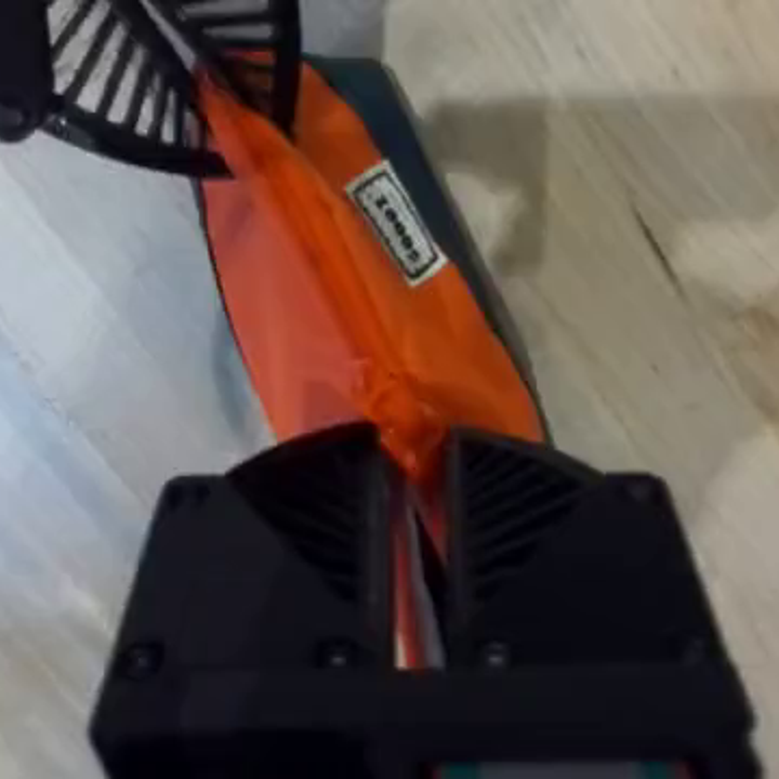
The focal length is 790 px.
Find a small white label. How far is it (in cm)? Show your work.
Location: (377, 191)
Edge pixels: (365, 174), (432, 275)
Size in the image = sqrt((432 - 365)^2 + (275 - 174)^2) = 121 px
Actual size ≈ 3.7 cm
Depth = focal length * actual size / size in the image = 790 * 3.7 / 121 = 24.2 cm
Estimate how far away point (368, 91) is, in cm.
25.1
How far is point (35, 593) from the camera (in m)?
0.348
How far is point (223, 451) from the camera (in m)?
0.320
